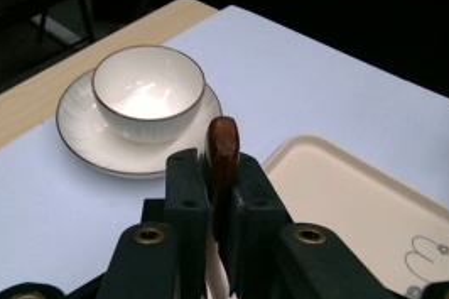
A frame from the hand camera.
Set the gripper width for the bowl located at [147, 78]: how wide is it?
111 millimeters
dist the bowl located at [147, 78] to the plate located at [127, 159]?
95 millimeters
